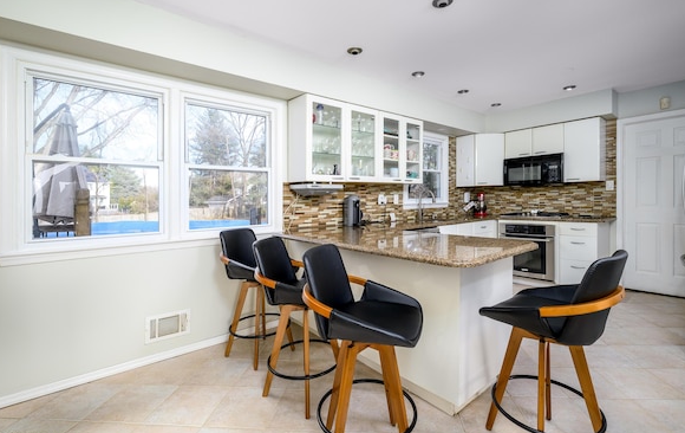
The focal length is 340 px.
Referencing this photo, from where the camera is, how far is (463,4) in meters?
2.24

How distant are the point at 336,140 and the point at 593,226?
317cm

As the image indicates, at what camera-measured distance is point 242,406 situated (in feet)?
6.37

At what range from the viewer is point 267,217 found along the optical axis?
3.23 meters

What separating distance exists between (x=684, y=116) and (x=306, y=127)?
163 inches

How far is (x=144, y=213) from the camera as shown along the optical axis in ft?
8.48

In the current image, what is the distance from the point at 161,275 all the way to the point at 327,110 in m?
2.03

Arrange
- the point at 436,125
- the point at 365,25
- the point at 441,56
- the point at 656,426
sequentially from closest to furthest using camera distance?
the point at 656,426 < the point at 365,25 < the point at 441,56 < the point at 436,125

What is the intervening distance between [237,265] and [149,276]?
75cm

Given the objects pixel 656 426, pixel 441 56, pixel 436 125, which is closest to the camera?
pixel 656 426

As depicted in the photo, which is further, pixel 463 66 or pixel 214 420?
pixel 463 66

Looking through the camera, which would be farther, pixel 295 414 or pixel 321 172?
pixel 321 172

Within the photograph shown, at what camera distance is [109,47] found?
2148mm

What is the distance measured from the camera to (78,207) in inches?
91.0

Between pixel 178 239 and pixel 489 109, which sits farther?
pixel 489 109

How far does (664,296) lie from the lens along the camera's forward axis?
392 cm

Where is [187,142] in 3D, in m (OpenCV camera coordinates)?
(-1.25, -0.59, 2.75)

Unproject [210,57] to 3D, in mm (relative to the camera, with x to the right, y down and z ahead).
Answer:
(-947, -1141, 2485)

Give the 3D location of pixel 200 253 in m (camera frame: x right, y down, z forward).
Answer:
(-1.15, 0.30, 2.76)

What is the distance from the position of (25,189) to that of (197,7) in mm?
1568

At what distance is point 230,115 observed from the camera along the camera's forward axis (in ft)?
9.87

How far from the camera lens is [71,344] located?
219 cm

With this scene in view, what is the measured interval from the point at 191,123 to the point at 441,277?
227 cm
